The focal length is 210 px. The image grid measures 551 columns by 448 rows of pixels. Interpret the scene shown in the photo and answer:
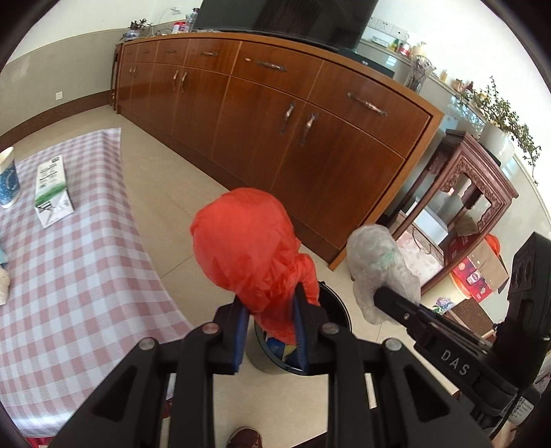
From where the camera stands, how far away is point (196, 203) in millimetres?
911

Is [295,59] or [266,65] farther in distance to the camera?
[266,65]

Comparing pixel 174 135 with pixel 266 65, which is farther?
pixel 174 135

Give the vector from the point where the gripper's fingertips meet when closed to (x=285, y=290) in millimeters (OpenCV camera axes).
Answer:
(8, -8, -31)

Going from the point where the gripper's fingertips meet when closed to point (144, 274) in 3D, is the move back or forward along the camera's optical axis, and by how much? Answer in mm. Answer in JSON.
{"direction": "forward", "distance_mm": 64}

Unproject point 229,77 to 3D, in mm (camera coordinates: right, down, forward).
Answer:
(-167, -668, 702)

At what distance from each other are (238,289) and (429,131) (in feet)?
2.23

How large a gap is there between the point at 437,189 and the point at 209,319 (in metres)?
0.84

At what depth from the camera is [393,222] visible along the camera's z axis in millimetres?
735

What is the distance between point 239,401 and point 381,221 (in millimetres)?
1083

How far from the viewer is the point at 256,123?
29.83 inches

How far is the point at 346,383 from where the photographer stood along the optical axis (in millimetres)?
49

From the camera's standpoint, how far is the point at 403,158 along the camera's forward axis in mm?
525

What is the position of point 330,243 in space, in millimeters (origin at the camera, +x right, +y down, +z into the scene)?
(255, 37, 846)

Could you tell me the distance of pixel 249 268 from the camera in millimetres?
88

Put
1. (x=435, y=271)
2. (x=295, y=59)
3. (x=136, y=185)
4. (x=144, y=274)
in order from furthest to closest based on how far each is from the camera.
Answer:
1. (x=136, y=185)
2. (x=435, y=271)
3. (x=295, y=59)
4. (x=144, y=274)

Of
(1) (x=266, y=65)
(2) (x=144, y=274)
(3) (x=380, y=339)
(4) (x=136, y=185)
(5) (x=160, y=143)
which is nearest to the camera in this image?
(2) (x=144, y=274)

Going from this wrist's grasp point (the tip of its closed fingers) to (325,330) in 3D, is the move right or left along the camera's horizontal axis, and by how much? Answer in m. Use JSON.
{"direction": "right", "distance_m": 0.022}

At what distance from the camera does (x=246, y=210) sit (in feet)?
0.31

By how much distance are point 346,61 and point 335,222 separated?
593 millimetres

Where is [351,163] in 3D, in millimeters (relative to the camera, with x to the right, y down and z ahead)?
(276, -238, 637)

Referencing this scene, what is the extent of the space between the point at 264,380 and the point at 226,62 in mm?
1188

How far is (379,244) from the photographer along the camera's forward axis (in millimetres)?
145

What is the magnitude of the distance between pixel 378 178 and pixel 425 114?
10.81 inches

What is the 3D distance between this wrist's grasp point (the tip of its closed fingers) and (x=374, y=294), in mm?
84

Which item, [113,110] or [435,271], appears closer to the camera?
[435,271]

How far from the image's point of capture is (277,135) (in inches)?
29.11
